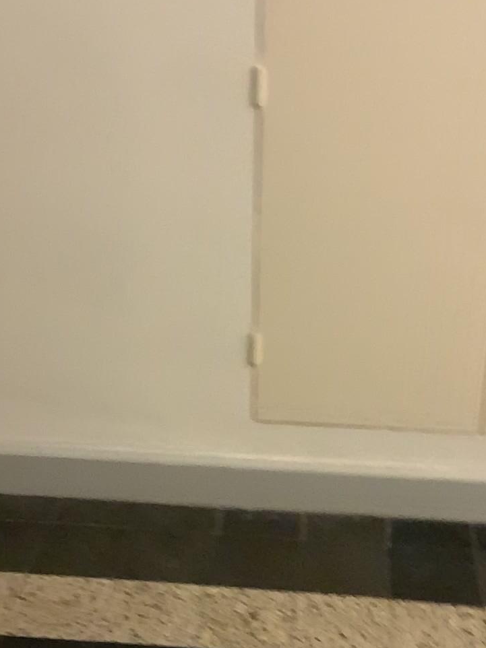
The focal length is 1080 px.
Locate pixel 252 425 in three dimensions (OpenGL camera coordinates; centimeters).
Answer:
(2, -24, -257)

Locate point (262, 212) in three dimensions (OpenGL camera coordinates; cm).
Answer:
(4, 24, -237)

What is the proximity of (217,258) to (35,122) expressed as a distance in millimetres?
496

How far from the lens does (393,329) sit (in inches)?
95.7

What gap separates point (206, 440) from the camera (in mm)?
2601

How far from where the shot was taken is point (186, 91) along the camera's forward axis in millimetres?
2296

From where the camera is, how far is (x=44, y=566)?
241cm

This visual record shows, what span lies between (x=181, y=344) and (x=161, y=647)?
27.6 inches

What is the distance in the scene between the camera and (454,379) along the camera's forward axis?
2456mm

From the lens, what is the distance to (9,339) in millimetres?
2582

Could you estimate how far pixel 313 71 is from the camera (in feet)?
7.35

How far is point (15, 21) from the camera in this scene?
2.29 meters

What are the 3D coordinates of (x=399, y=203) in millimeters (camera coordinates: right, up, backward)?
(334, 260, -2319)

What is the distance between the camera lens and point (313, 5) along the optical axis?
219 cm
